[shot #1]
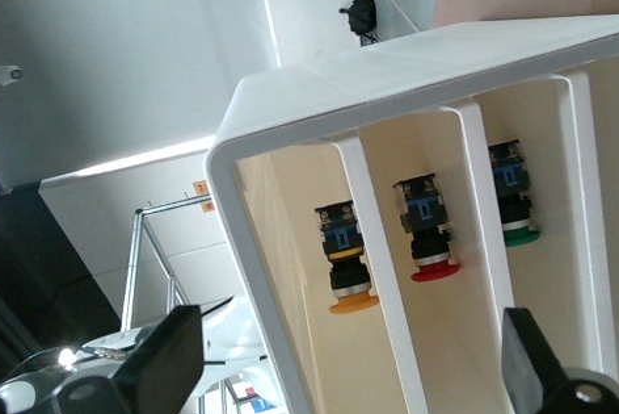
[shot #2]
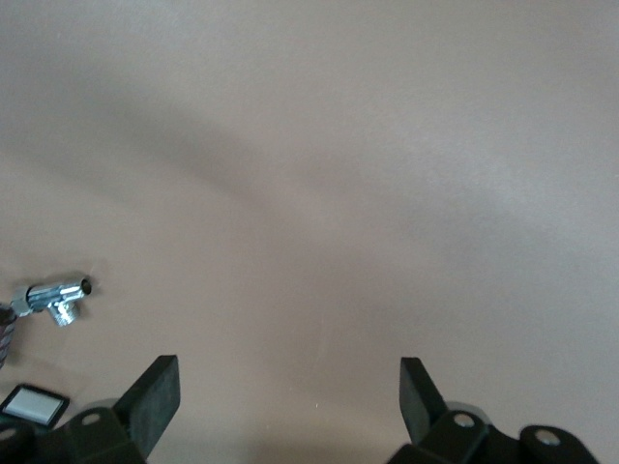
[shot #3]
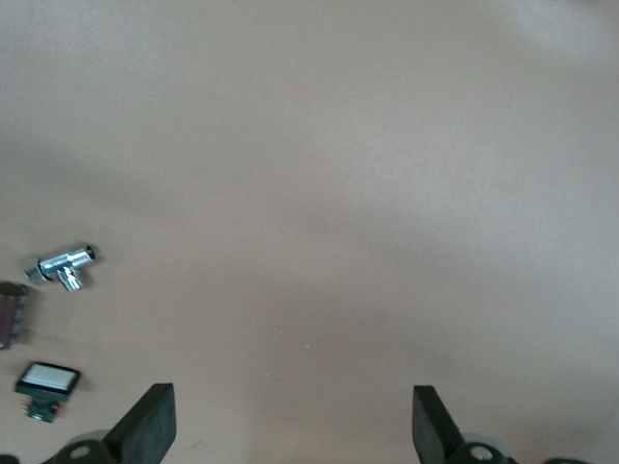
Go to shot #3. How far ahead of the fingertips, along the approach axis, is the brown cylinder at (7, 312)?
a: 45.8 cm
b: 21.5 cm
b: 21.5 cm
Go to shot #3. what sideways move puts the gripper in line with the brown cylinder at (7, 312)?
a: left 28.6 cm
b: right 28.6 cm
a: left 28.6 cm
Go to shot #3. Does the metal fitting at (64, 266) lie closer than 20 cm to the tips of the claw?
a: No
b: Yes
a: No
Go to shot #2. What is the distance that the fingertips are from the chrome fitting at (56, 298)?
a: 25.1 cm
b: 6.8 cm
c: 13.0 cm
a: 25.1 cm
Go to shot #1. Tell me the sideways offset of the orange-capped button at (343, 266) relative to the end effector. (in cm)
left 1.9 cm
